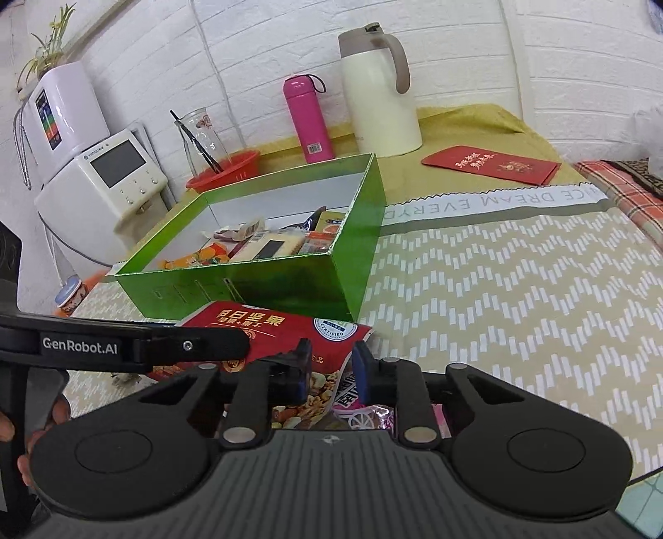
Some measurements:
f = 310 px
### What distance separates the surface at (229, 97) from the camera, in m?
0.639 m, roughly.

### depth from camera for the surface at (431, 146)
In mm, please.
About 542 mm.

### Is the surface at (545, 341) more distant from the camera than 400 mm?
No

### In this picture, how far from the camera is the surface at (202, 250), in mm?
Looks like 388 mm.

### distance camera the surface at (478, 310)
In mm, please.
Roughly 208 mm from the viewpoint.

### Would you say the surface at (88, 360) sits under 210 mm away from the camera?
Yes

